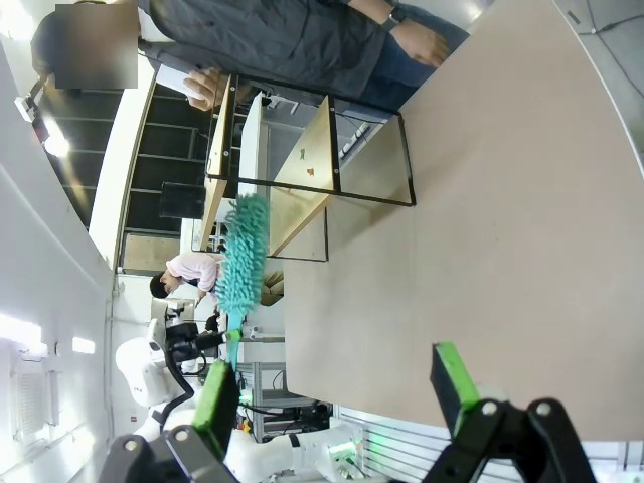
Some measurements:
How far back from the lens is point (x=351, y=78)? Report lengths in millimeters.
738 millimeters
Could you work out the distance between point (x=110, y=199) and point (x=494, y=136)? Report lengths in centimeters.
470.8 centimeters
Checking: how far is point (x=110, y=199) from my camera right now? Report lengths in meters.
4.141 meters
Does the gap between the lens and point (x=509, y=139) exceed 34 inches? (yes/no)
No
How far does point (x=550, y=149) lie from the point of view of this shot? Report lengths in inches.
13.8 inches
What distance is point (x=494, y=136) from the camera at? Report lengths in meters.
0.442 meters
